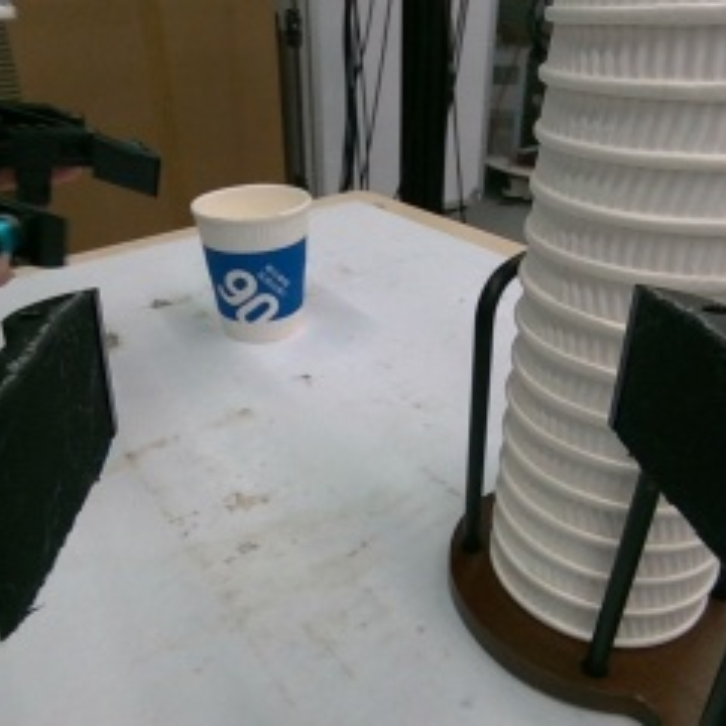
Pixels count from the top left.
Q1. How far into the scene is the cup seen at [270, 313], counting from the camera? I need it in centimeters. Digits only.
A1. 44.3

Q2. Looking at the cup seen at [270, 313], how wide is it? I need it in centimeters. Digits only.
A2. 6.4

